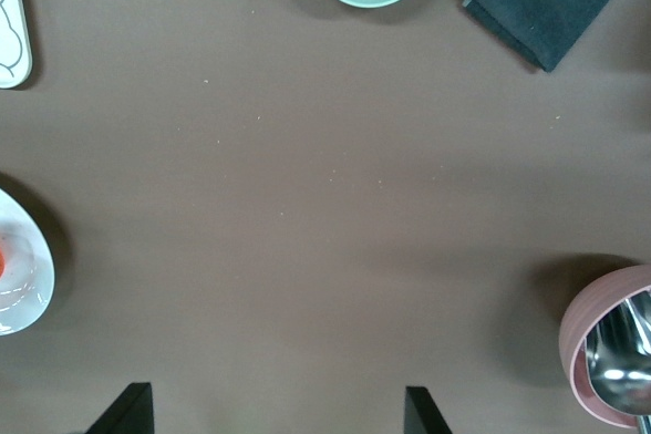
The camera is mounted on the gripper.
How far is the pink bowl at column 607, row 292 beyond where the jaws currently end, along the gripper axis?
Still 0.281m.
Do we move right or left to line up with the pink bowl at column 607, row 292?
I'm going with right.
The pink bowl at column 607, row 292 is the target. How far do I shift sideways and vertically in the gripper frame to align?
Move the gripper 0.328m right and 0.030m down.
